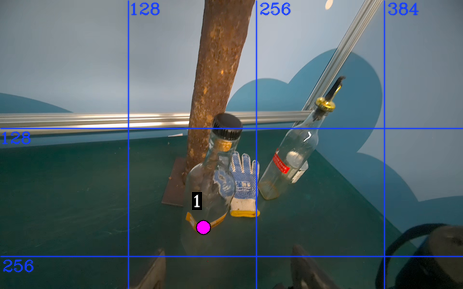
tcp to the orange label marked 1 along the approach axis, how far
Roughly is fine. about 93 mm
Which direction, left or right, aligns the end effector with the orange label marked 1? left
